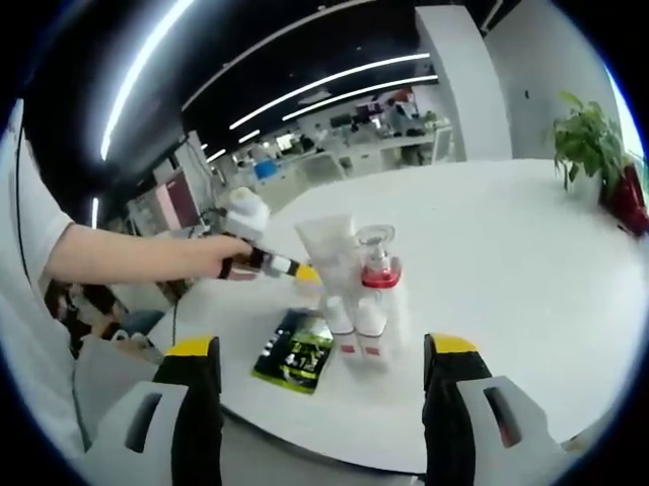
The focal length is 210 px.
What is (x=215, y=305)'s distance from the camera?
0.491 m

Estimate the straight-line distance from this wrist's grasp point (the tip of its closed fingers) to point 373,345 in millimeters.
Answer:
99

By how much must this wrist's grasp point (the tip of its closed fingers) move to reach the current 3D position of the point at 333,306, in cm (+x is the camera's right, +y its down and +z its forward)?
(0.1, 0.5, 7.5)

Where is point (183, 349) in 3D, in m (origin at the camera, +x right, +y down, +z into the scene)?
(-0.066, 0.051, 0.078)

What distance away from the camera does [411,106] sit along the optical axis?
11.205ft

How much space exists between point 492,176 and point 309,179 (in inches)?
73.15

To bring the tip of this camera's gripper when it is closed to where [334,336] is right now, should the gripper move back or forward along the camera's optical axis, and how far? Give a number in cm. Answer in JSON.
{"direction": "forward", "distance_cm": 9.2}

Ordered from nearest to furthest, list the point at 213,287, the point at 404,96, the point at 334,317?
the point at 334,317
the point at 213,287
the point at 404,96

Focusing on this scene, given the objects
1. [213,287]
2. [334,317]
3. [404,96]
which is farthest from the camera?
[404,96]

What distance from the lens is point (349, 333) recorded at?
207 millimetres

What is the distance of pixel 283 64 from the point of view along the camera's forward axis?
277.3cm

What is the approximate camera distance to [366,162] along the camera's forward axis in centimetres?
229.7

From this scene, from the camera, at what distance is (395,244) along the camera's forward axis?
470 millimetres

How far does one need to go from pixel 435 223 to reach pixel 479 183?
0.350 m

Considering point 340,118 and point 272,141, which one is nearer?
point 340,118

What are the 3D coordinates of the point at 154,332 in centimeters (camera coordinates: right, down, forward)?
(-49.0, 26.2, 45.2)

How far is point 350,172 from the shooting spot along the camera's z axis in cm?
243.5

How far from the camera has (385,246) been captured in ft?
0.619

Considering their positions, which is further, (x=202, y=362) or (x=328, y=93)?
(x=328, y=93)

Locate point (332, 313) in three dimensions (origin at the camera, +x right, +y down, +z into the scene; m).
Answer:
(0.011, 0.068, 0.204)

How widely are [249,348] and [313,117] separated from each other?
474.2 cm

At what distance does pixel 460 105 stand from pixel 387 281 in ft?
9.208

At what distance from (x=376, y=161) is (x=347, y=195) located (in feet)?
5.248

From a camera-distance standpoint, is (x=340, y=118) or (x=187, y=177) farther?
(x=340, y=118)

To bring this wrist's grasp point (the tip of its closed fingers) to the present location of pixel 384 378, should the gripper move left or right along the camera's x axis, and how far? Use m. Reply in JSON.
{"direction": "right", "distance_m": 0.067}

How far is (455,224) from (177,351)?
0.554 meters

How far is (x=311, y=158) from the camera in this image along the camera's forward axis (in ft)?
6.817
